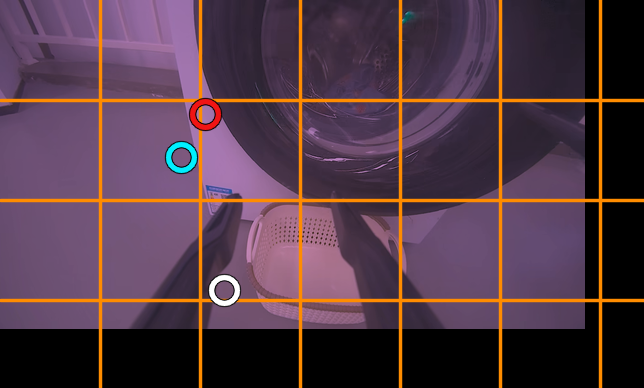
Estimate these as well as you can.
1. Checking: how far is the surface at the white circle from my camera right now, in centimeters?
47.6
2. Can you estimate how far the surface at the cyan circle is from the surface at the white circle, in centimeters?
48.8
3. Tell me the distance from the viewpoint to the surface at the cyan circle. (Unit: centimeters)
78.2
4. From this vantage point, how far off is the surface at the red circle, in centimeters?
42.0
